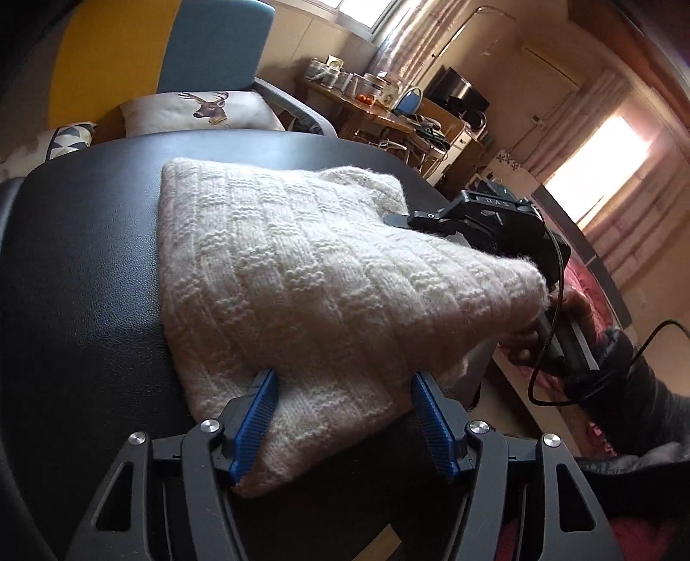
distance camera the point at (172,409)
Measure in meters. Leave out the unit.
0.132
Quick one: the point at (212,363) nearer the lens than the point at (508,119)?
yes
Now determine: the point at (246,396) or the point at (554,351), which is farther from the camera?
point at (554,351)
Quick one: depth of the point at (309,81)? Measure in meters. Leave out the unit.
0.954
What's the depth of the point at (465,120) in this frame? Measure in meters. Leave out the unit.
1.821
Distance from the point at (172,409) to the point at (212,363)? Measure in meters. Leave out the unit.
0.062
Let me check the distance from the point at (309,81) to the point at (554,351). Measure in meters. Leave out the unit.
1.406
